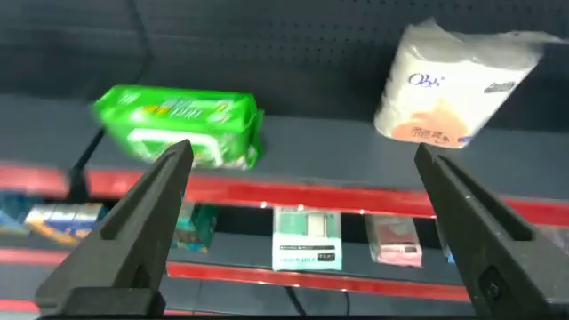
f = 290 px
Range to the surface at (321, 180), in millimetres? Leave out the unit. 428
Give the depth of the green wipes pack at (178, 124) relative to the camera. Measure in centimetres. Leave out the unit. 36.9
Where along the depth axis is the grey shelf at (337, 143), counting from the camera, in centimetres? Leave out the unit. 47.2
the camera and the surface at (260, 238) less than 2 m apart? yep
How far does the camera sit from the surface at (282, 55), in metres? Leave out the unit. 0.618
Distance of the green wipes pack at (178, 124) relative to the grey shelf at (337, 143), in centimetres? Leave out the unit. 24.3
